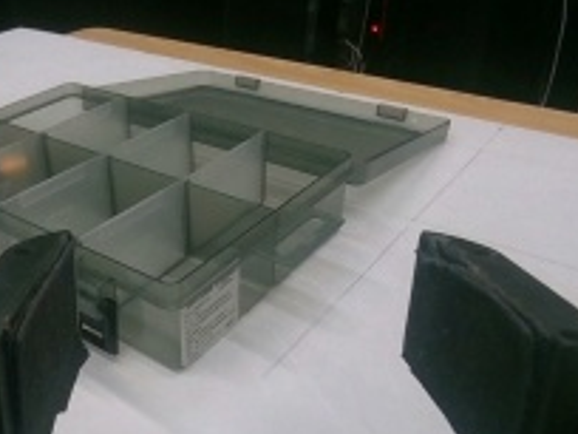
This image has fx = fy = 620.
Compute the depth of the spot at [313, 29] in camera coordinates. I need it in cm. Just the number.
171.6

What's the distance between the spot at [24, 285] and the spot at [202, 242]? I need it in cm. Just the number.
19.9

what's the real distance the spot at [313, 29] to the spot at [372, 282]
I need it in cm. Just the number.
153.0

I'd like the distance from the camera to the spot at [247, 21]. I need it in cm. Just the number.
158.0

please estimate depth for the spot at [372, 282]
I need it in cm. Just the number.
28.0

